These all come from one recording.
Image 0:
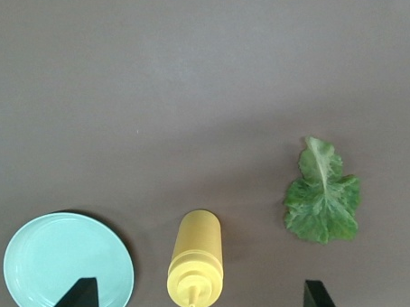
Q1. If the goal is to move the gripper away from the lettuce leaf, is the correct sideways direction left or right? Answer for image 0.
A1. Left

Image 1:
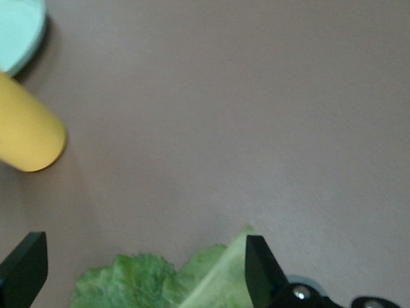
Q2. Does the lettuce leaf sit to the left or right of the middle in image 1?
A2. Left

